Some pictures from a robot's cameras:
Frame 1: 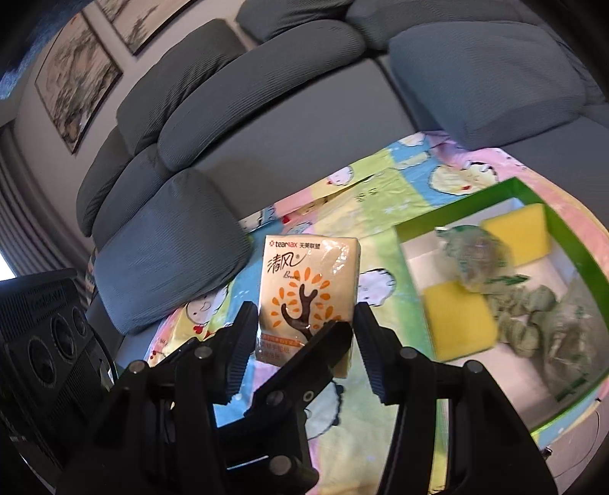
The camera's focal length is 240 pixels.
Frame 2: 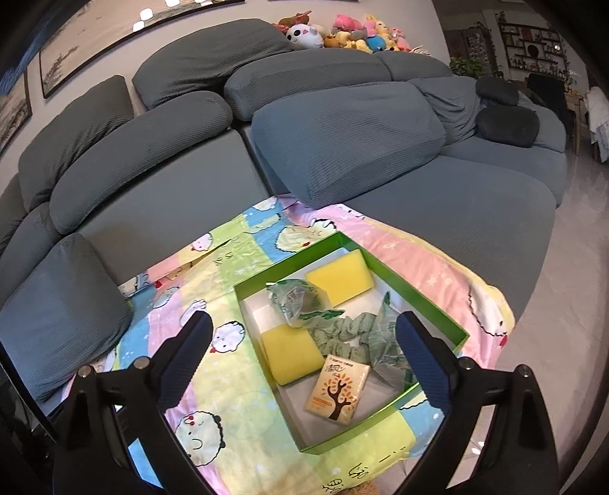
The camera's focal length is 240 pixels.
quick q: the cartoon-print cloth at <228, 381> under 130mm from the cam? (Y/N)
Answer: N
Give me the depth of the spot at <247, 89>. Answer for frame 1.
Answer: 518mm
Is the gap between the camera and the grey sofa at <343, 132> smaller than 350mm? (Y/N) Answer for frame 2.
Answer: N
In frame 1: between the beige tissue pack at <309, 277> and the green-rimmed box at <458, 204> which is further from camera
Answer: the green-rimmed box
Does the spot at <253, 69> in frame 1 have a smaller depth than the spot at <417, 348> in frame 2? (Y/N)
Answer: N
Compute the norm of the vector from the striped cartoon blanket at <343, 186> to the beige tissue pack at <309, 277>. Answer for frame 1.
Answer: 538mm
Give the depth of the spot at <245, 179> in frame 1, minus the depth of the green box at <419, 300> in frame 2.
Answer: 422mm
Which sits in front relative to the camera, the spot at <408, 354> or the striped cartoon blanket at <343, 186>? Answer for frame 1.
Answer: the spot at <408, 354>
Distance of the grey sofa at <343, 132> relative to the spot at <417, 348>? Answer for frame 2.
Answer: 624mm
